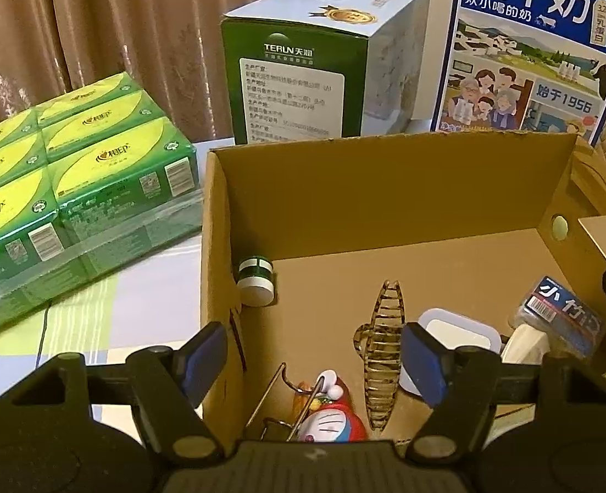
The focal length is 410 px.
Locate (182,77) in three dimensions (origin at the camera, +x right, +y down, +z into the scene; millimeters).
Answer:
(-393, -540, 1199)

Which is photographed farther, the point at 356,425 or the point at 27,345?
the point at 27,345

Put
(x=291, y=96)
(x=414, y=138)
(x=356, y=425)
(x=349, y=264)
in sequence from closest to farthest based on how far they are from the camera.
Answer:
(x=356, y=425) < (x=414, y=138) < (x=291, y=96) < (x=349, y=264)

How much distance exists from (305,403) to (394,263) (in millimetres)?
159

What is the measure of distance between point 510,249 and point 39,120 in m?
0.539

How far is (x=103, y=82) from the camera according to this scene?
445mm

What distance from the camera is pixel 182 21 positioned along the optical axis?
3.486 feet

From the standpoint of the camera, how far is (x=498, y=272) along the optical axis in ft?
1.197

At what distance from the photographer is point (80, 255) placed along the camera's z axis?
320mm

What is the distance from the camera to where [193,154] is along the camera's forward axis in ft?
1.120

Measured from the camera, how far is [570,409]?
0.203 feet

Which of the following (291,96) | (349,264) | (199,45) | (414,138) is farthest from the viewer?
(199,45)

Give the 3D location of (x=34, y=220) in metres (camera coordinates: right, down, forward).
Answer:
(-0.217, -0.019, 0.279)

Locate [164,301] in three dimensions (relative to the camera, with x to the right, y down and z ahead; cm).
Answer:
(-12.3, 4.9, 34.7)

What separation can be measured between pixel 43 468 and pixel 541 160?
0.397m

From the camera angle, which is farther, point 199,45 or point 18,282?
point 199,45

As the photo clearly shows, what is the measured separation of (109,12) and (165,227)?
98.8 cm

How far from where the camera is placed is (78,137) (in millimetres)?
356

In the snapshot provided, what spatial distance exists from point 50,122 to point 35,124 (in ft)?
0.072

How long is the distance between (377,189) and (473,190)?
0.309 feet

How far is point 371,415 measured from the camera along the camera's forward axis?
0.890ft

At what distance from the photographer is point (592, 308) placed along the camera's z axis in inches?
12.44

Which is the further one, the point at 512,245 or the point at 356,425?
the point at 512,245
